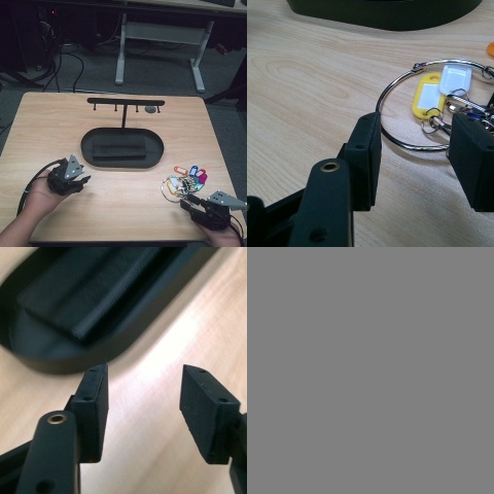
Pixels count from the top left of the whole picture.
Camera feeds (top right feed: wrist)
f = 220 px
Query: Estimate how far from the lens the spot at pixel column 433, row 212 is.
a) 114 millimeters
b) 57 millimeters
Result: a
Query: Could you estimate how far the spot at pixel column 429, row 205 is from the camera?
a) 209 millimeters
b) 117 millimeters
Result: b
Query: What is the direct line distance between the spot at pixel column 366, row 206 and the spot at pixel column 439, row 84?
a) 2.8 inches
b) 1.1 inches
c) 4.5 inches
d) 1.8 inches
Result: c
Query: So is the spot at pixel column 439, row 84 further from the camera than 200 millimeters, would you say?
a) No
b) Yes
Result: a
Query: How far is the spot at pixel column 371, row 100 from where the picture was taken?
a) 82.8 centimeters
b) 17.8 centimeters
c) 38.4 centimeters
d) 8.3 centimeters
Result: b
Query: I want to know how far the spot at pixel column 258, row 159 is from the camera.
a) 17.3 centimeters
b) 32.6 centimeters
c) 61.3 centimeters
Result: a
